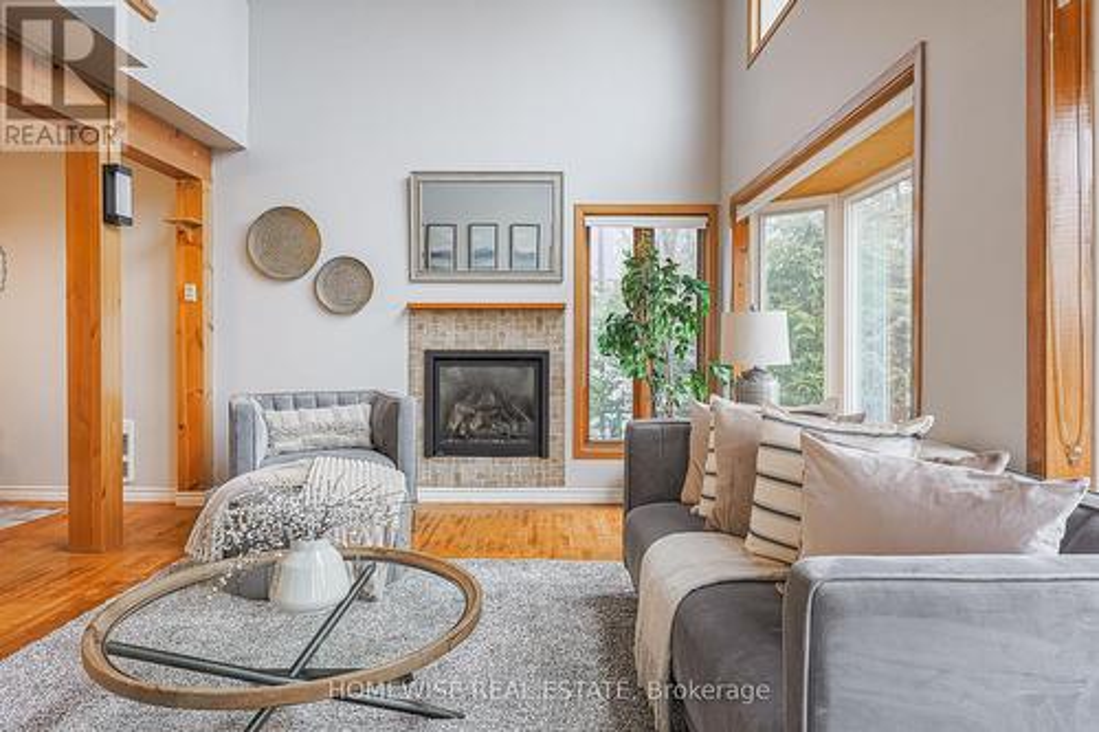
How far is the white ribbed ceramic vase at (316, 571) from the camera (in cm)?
164.6
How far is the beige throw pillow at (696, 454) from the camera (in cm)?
249.4
